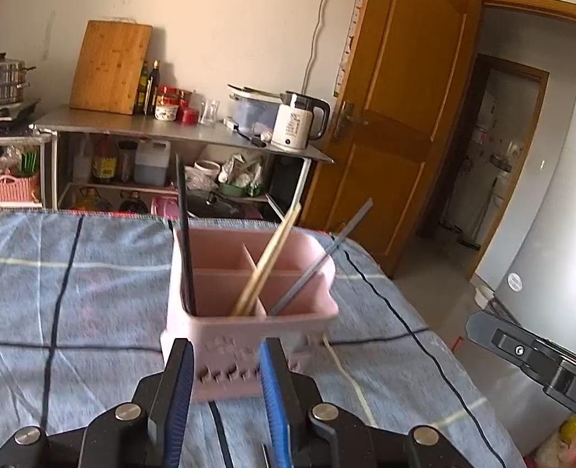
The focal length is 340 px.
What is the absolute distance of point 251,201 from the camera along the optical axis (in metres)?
1.680

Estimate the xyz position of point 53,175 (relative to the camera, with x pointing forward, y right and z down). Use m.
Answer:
(1.001, -0.846, -0.236)

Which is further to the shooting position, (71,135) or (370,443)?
(71,135)

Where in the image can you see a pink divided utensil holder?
(255, 316)

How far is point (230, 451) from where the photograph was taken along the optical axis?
249 millimetres

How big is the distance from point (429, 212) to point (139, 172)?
2752 mm

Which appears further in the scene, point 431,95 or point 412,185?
point 412,185

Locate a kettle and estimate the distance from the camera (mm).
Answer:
(302,119), 1280 mm

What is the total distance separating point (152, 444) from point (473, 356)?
1.153 meters

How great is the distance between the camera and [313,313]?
1.122ft

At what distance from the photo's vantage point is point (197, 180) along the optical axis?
1525 mm

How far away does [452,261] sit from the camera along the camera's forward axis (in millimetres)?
3027

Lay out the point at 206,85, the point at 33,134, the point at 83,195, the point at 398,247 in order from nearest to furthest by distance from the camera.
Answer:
the point at 33,134 < the point at 83,195 < the point at 206,85 < the point at 398,247

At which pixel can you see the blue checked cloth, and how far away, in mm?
[15, 343], 248 mm

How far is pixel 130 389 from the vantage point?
26.8 centimetres

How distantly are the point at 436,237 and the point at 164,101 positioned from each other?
9.783 ft

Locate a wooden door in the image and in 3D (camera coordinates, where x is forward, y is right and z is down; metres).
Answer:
(392, 98), at (1.488, 0.525, -0.658)

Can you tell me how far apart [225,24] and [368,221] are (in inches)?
49.64

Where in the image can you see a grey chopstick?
(321,260)

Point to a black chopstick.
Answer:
(183, 234)

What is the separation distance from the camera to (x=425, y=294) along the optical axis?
2.245 meters

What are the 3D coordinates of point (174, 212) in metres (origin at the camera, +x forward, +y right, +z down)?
(1.417, -0.496, -0.098)

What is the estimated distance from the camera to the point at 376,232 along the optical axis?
6.222ft
